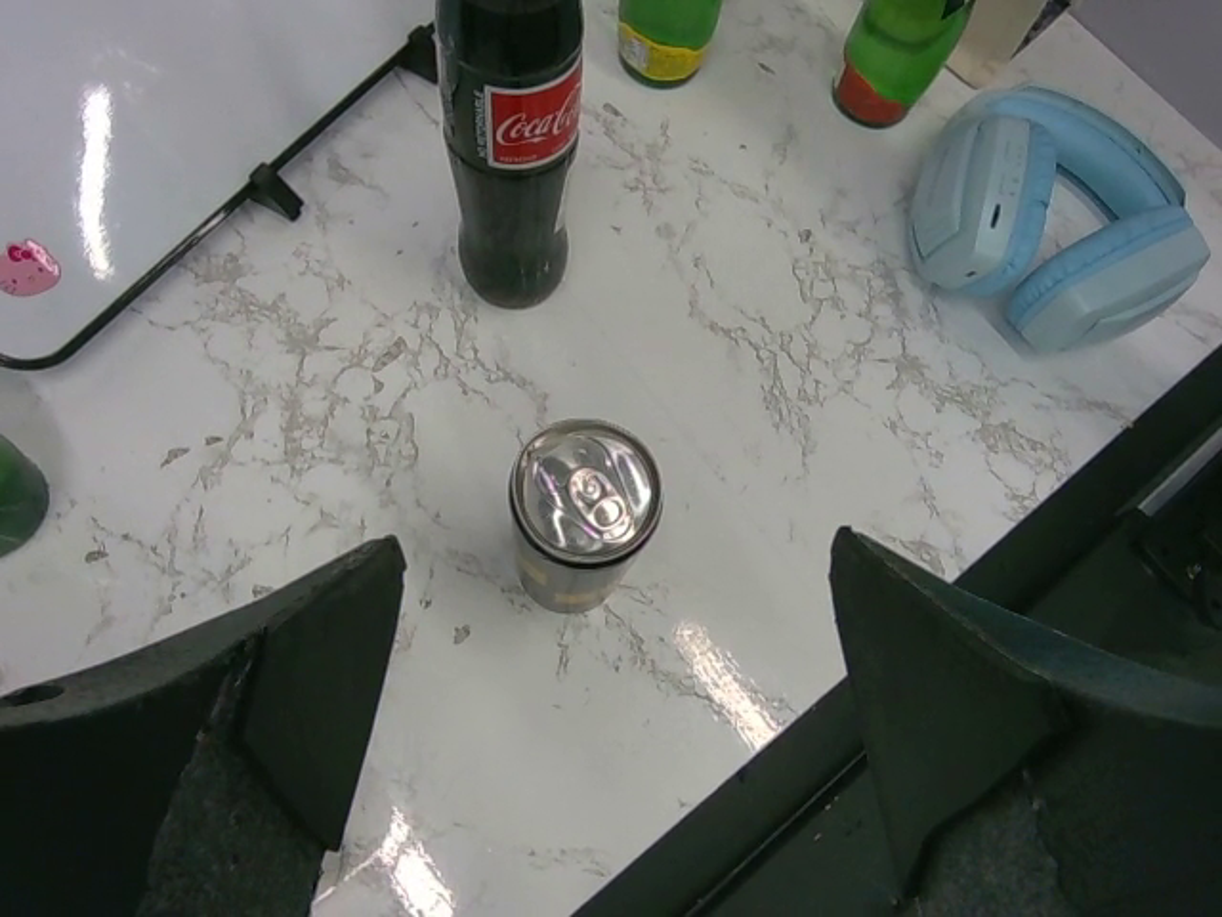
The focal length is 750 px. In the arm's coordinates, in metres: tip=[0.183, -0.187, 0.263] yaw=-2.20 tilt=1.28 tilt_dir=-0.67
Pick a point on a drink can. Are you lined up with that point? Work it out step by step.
Drink can: pixel (587, 512)
Where the gripper would land if lowered straight down: (560, 687)
Gap right in the image ≈ 0.002 m
Gap up in the image ≈ 0.045 m
Image right, in the arm's axes = (cos(yaw), sin(yaw)) = (cos(-2.20), sin(-2.20)) = (-0.589, -0.808)
Image up, in the arm's axes = (-sin(yaw), cos(yaw)) = (0.808, -0.589)
Move = gap right * image right + gap up * image up = 0.002 * (-0.589, -0.808) + 0.045 * (0.808, -0.589) = (0.035, -0.028) m
New position = tip + move = (0.183, -0.187) + (0.035, -0.028) = (0.218, -0.215) m
Distance to move = sqrt(0.035^2 + (-0.028)^2) = 0.045 m
Lined up (within 0.02 m)? 0.045 >= 0.02, so no
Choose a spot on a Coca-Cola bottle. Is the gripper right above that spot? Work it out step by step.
Coca-Cola bottle: pixel (510, 144)
Where the gripper would land if lowered straight down: (560, 687)
Gap right in the image ≈ -0.033 m
Gap up in the image ≈ 0.213 m
Image right, in the arm's axes = (cos(yaw), sin(yaw)) = (cos(-2.20), sin(-2.20)) = (-0.589, -0.808)
Image up, in the arm's axes = (-sin(yaw), cos(yaw)) = (0.808, -0.589)
Move = gap right * image right + gap up * image up = -0.033 * (-0.589, -0.808) + 0.213 * (0.808, -0.589) = (0.192, -0.099) m
New position = tip + move = (0.183, -0.187) + (0.192, -0.099) = (0.375, -0.286) m
Distance to move = sqrt(0.192^2 + (-0.099)^2) = 0.216 m
Lined up (within 0.02 m)? 0.216 >= 0.02, so no
